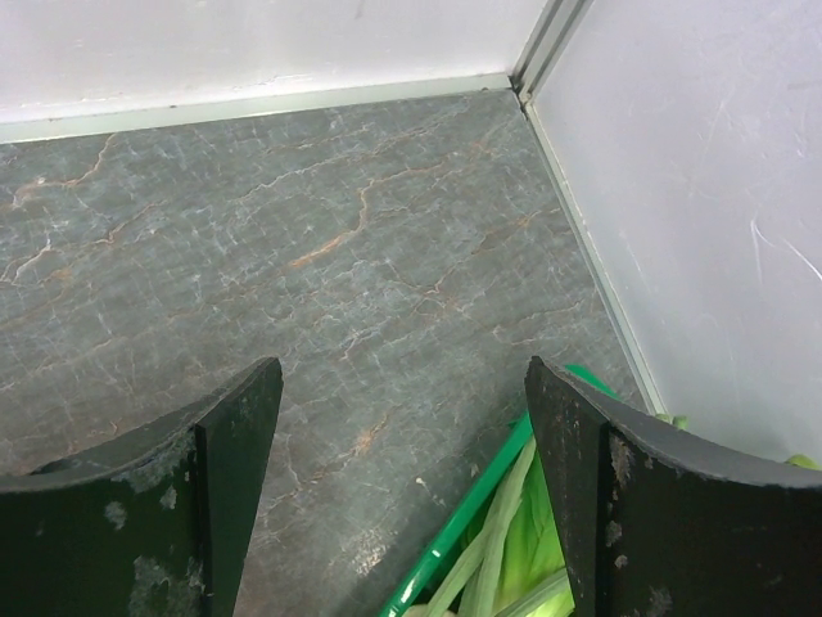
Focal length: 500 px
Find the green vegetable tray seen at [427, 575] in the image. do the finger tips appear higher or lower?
Higher.
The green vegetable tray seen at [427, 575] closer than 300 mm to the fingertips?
Yes.
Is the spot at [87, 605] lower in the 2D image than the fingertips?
Yes.
